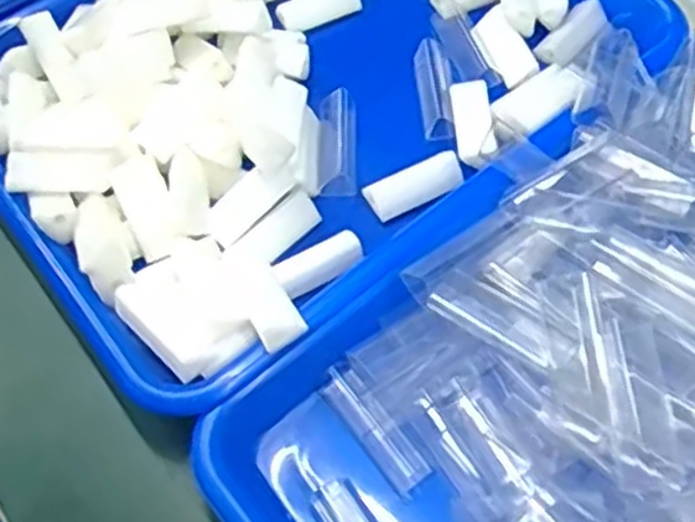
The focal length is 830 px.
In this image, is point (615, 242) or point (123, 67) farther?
point (123, 67)

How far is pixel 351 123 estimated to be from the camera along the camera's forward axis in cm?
41.3

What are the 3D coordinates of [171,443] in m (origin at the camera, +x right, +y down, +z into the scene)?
(-0.073, 0.075, 0.356)

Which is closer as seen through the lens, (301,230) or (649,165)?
(649,165)

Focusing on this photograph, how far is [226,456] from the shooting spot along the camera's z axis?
33.2cm

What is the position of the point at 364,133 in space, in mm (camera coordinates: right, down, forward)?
(9, -65, 416)

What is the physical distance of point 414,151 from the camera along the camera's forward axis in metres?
0.41

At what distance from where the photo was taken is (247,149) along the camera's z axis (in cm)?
37.9

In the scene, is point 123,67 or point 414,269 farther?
point 123,67

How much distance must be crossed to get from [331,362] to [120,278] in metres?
0.09

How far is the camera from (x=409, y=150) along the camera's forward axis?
0.41 m

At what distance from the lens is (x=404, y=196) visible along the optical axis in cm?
38.9

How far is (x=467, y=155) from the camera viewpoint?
1.288 feet

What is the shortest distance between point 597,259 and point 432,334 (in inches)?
2.98

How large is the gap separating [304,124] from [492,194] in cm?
10.1

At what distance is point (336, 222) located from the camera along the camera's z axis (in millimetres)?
384

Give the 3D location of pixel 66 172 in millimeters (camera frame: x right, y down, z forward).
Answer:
(-123, -39, 362)

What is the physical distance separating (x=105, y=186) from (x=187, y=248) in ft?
0.15

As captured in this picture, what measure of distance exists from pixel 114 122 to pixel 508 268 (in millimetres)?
188

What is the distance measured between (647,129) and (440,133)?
0.10 metres

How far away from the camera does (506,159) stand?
0.38 metres
